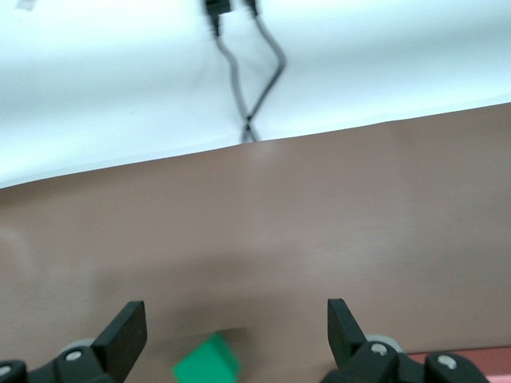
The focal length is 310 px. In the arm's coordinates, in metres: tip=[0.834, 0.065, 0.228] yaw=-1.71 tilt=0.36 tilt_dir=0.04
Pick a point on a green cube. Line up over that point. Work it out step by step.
Green cube: at (211, 363)
Spot straight below the gripper: (259, 282)
Gap right in the picture ≈ -0.049 m
Gap up in the picture ≈ -0.078 m
Picture right, in the arm's axes = (cos(yaw), sin(yaw)) = (cos(-1.71), sin(-1.71)) = (-0.139, -0.990)
Picture up, in the arm's axes = (-sin(yaw), cos(yaw)) = (0.990, -0.139)
Move = gap right × picture right + gap up × picture up = -0.049 × (-0.139, -0.990) + (-0.078) × (0.990, -0.139) = (-0.070, 0.059) m
Goal = tip + move = (0.834, 0.065) + (-0.070, 0.059) = (0.764, 0.124) m
Distance to move = √((-0.070)² + 0.059²) = 0.092 m
Lined up before moving (within 0.02 m)? 0.092 ≥ 0.02, so no
